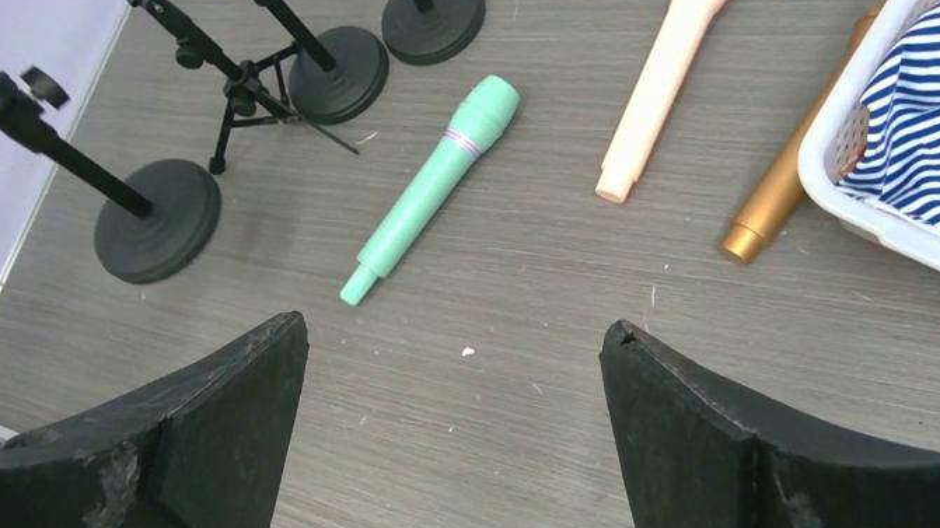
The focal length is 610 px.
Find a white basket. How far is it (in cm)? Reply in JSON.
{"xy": [835, 139], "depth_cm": 35.9}
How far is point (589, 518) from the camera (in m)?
0.43
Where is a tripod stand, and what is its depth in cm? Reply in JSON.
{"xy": [341, 63], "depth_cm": 61.5}
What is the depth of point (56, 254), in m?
0.69
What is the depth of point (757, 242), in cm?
42.9
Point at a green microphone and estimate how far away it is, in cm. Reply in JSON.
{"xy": [485, 112], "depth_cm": 51.6}
